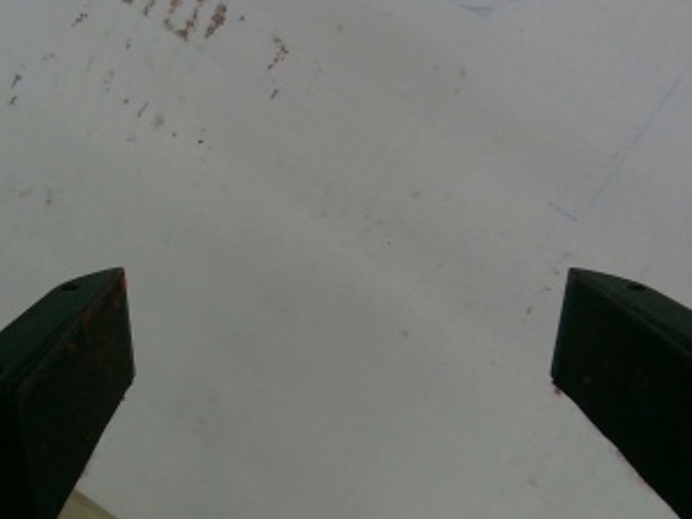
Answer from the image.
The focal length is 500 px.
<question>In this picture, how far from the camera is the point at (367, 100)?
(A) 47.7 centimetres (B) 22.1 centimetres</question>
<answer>B</answer>
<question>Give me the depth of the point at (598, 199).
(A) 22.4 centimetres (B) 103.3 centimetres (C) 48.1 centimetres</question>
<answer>A</answer>
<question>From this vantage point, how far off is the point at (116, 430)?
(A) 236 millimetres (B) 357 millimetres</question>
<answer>A</answer>
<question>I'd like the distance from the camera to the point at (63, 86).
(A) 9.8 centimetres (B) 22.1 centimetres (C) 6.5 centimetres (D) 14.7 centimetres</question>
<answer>B</answer>
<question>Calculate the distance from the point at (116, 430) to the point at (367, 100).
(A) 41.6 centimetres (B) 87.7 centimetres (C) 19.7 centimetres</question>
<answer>C</answer>
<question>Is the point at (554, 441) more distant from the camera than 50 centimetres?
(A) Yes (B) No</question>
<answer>B</answer>
